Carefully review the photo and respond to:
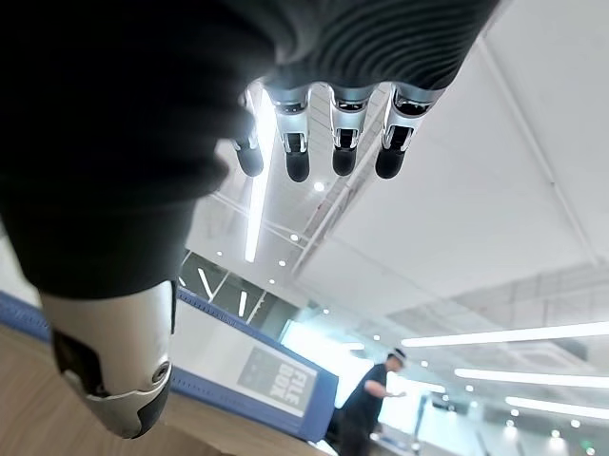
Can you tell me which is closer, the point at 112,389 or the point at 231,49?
the point at 231,49

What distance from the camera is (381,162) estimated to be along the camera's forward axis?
19.0 centimetres

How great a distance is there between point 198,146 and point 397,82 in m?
0.074

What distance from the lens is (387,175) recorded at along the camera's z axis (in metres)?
0.198

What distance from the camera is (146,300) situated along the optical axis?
2.76 inches

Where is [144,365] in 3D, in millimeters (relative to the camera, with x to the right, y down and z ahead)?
(-43, 36, 89)

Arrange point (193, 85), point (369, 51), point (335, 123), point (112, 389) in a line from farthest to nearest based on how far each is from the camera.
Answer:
point (335, 123)
point (112, 389)
point (369, 51)
point (193, 85)

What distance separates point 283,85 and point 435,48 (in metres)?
0.041

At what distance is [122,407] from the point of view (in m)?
0.099

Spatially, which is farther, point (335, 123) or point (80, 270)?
point (335, 123)

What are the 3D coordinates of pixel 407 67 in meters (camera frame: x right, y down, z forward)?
(0.033, -0.049, 0.083)

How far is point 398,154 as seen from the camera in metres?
0.176

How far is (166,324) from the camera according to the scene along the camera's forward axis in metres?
0.086

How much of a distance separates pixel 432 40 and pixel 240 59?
1.99 inches

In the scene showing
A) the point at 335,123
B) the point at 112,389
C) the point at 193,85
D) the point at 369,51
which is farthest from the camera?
the point at 335,123

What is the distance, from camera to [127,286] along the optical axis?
0.062m

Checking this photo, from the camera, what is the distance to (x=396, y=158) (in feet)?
0.590

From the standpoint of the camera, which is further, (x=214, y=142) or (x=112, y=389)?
(x=112, y=389)

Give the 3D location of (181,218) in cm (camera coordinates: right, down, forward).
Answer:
(-2.3, -0.5, 6.5)

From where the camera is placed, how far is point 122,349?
7.9 centimetres

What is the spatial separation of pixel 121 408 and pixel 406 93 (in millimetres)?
146

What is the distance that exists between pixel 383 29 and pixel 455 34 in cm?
2.1
